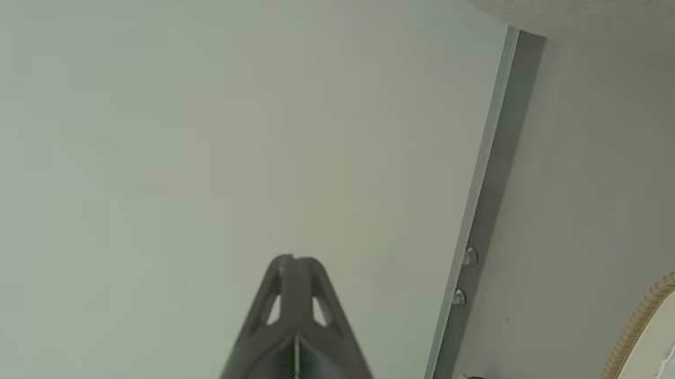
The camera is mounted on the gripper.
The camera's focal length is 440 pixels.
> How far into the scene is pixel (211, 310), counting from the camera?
0.710 m
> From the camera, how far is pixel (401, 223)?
0.734 m
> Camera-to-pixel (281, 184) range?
0.652 m
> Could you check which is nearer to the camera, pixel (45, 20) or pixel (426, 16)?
Pixel (45, 20)
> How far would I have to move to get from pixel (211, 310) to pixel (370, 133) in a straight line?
0.390 m
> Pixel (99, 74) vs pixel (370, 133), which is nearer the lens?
Pixel (99, 74)
